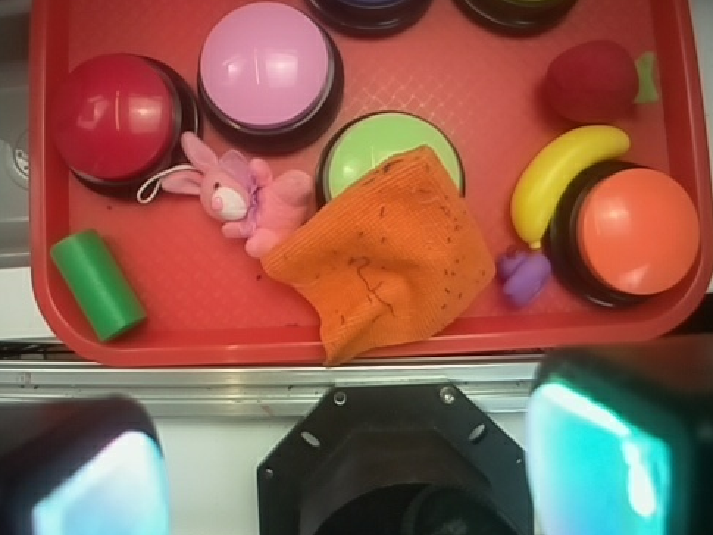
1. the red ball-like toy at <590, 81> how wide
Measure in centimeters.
Around 5.1 cm, I'd say.
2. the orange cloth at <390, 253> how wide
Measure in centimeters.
Around 9.7 cm, I'd say.
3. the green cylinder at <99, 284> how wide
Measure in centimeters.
Around 3.0 cm, I'd say.
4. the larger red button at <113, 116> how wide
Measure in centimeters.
Around 7.6 cm, I'd say.
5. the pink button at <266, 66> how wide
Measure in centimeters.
Around 7.4 cm, I'd say.
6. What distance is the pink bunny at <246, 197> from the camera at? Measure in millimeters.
The pink bunny at <246, 197> sits about 264 mm away.
